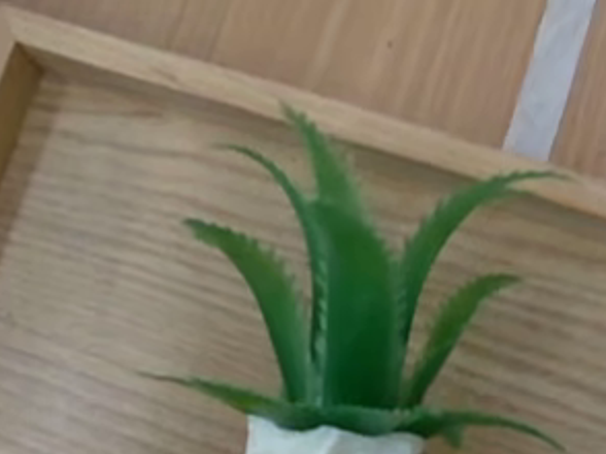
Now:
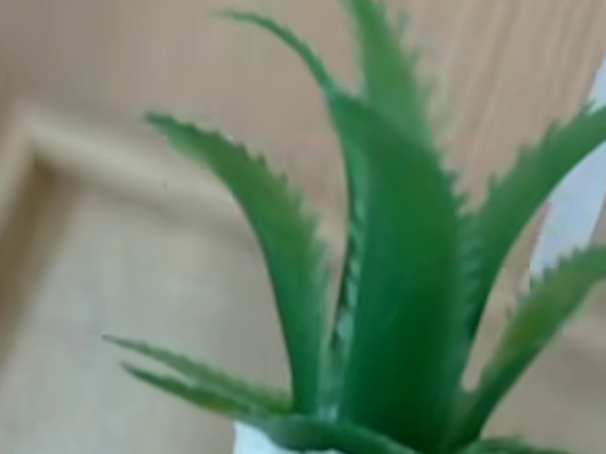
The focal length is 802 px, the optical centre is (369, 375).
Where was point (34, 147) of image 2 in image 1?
[16, 41]
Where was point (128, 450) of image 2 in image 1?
[127, 332]
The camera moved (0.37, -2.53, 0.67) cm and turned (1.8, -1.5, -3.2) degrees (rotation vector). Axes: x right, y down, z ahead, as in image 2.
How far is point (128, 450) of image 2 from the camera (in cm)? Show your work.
Same point in image 1: (127, 332)
Lens distortion: small
With the camera's turn undone = (127, 332) rotated by (-1.8, 1.5, 3.2) degrees = (152, 345)
Shift in y = 345 - 450 = -105 px
Pixels from centre = 345 - 375 = -30 px
Depth = (focal length * move down - pixels from centre * move ahead) / shift = (802 * (-2.53) - (-30) * 0.67) / (-105) = (-2029.06 - (-20.1)) / (-105) = -2008.96 / (-105) = 19.1 cm
